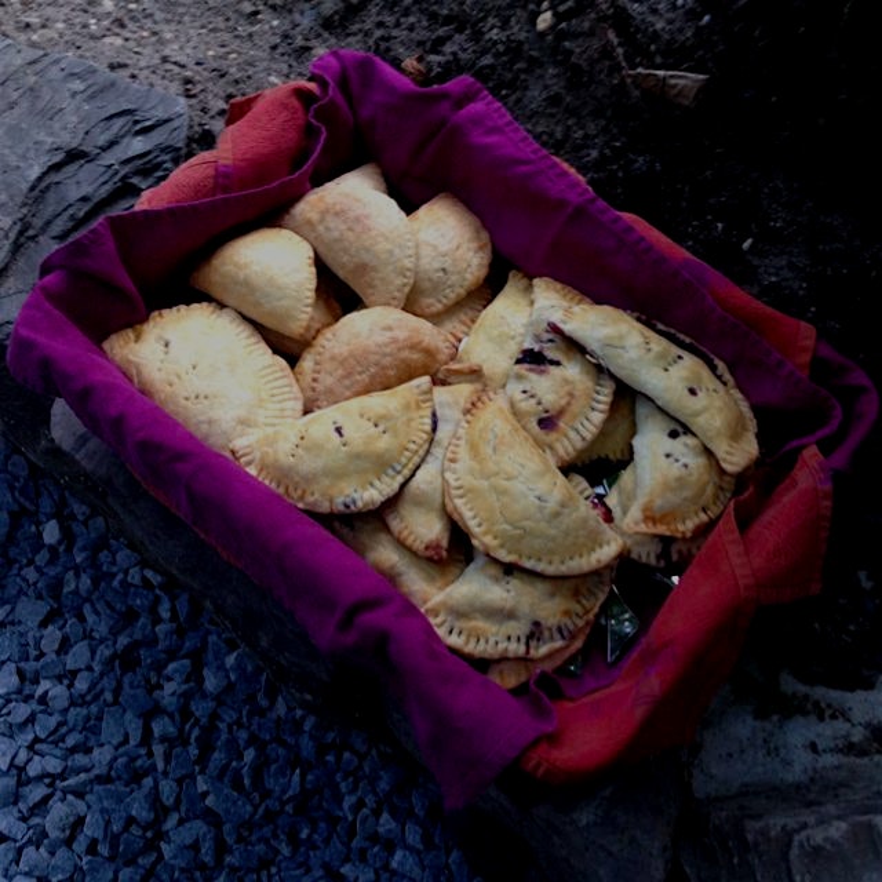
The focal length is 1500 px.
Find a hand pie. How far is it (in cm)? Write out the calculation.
Position in the image: (664, 376)
Endpoints: (556, 285), (758, 451)
Apparent size = sqrt((758 - 556)**2 + (451 - 285)**2) = 261 px
Actual size ~ 12.5 cm
Distance from the camera = focal length * actual size / apparent size = 1500 * 12.5 / 261 = 71.8 cm
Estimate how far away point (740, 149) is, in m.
0.80
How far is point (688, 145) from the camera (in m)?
0.81
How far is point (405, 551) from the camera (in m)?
0.72
